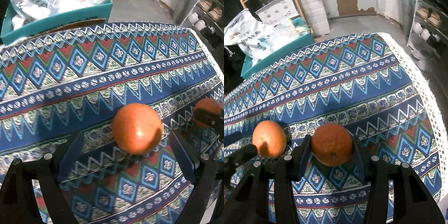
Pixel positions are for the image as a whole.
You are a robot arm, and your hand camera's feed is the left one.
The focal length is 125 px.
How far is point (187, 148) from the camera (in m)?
0.081
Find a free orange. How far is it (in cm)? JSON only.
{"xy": [137, 128], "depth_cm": 12.5}
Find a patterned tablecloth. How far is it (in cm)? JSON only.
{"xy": [65, 82], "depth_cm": 17.1}
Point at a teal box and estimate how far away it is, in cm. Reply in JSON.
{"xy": [55, 20], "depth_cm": 24.5}
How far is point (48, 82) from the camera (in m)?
0.160
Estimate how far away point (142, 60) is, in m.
0.227
